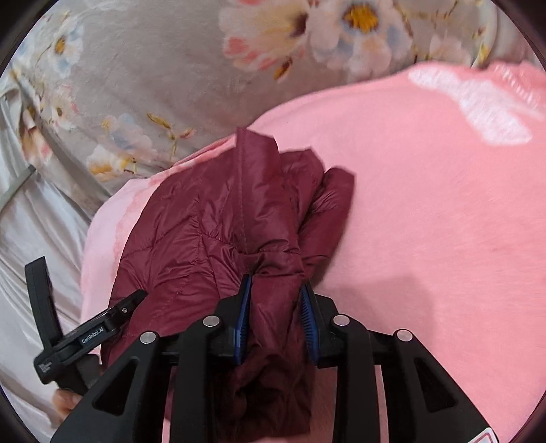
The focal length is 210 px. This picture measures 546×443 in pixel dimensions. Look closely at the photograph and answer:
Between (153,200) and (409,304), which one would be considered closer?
(409,304)

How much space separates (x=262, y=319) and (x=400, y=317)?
0.09 m

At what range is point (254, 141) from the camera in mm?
132

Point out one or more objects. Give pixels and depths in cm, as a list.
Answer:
- maroon puffer jacket (212, 239): 15.5 cm
- pink blanket (427, 222): 14.1 cm

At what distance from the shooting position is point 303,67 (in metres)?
0.32

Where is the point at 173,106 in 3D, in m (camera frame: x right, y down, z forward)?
(-0.218, -0.265, 0.363)

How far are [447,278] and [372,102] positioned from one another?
28.6 cm

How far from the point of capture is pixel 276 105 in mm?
399

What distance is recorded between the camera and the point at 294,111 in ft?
1.16

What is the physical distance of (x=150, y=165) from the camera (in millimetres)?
511

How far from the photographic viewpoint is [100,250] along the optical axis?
1.358 feet

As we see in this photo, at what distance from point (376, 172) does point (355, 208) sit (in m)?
0.05

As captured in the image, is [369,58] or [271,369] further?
[369,58]

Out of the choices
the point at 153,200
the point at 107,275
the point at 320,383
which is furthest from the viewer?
the point at 107,275

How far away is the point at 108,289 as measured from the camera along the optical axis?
365 millimetres

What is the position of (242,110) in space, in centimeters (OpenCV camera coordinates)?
(-6.9, -25.5, 40.1)

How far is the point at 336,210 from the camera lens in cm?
16.7

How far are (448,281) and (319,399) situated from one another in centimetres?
11.8
